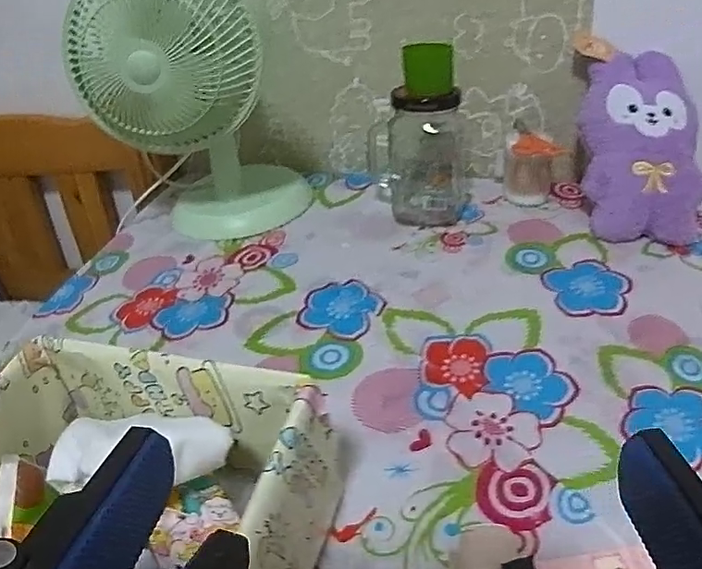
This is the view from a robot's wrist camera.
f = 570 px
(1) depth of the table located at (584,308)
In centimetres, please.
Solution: 45.2
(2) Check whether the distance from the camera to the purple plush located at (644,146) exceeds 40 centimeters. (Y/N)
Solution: Y.
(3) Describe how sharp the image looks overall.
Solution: The image is somewhat soft and grainy, with fine details smeared.
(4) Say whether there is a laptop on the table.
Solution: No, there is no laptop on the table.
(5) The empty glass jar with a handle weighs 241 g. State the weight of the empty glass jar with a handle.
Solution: 241 g
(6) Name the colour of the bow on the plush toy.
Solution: Yellow
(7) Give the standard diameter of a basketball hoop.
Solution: A standard basketball hoop is 18 inches, or about 46 cm, in diameter.
